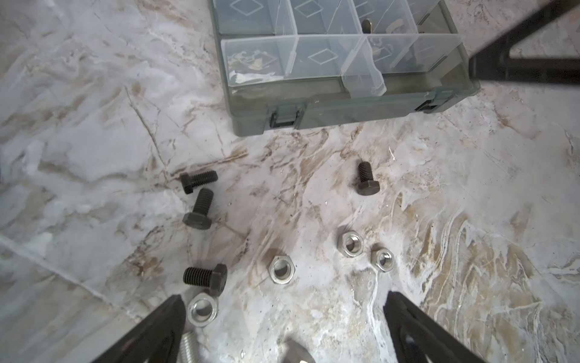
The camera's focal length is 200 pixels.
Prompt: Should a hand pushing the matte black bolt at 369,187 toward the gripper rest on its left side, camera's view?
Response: no

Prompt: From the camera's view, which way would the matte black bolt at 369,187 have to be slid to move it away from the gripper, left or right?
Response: right

